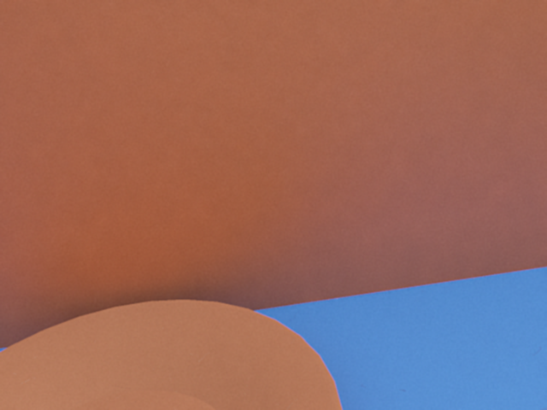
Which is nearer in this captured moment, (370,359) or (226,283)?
(370,359)

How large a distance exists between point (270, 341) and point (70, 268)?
0.100m

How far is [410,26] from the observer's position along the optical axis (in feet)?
1.211

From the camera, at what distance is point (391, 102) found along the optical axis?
386 millimetres

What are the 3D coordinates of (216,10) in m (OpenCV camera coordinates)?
(-0.021, -0.072, 0.370)

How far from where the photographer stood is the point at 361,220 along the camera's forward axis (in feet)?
1.363

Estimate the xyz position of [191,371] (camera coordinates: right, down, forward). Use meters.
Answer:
(-0.033, 0.067, 0.406)

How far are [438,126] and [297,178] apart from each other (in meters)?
0.060

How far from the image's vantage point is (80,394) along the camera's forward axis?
1.357 feet

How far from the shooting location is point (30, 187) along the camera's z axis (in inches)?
16.40

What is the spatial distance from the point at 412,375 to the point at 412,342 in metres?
0.020

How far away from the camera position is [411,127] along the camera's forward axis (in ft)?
1.283

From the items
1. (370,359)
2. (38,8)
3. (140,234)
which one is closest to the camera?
(38,8)

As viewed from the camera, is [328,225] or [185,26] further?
[328,225]

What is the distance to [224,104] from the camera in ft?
1.282

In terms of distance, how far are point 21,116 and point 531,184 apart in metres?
0.205

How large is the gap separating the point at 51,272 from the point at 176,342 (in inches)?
2.64

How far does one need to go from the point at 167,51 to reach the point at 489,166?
0.134 meters

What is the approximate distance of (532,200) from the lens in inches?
15.96

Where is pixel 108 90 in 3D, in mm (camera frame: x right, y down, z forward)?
(-64, -45, 390)

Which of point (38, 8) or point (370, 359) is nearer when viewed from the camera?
point (38, 8)

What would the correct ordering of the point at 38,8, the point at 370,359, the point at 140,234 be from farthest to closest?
the point at 140,234 > the point at 370,359 > the point at 38,8

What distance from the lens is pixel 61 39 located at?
1.247 feet
